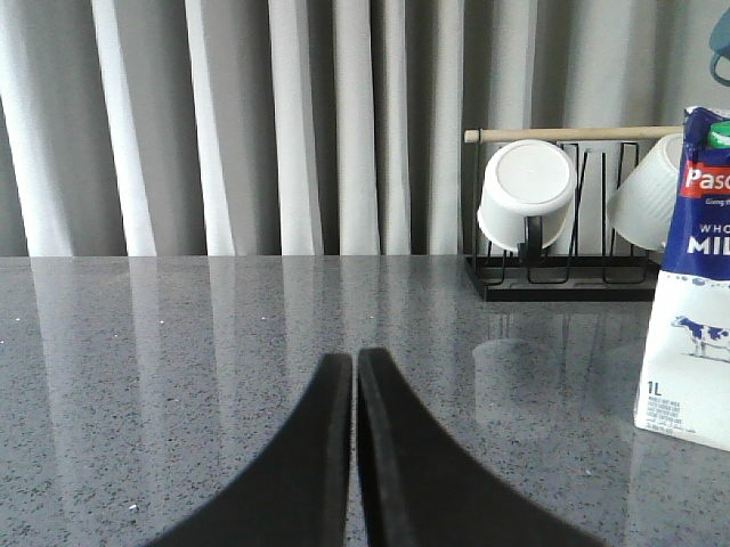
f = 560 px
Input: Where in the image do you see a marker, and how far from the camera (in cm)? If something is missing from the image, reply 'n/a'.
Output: n/a
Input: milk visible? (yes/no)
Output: Yes.
